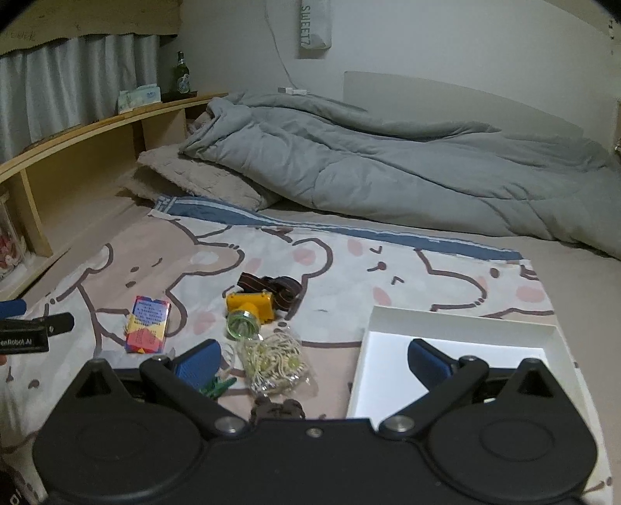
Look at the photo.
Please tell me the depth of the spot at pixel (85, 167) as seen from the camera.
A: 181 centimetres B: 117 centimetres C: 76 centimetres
C
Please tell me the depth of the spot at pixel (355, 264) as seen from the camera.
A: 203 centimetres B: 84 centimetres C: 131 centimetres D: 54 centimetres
D
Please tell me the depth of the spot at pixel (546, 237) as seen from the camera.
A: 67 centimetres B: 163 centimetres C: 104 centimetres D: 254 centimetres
A
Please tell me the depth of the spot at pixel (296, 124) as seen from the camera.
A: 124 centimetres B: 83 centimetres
B
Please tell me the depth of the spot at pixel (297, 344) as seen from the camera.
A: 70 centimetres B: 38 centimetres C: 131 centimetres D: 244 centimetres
B
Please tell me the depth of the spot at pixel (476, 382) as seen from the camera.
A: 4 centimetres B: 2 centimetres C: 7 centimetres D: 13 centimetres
C
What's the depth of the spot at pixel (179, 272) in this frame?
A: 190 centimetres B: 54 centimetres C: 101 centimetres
B
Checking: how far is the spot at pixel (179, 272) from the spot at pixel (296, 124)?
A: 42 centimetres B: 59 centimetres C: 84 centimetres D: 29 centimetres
B
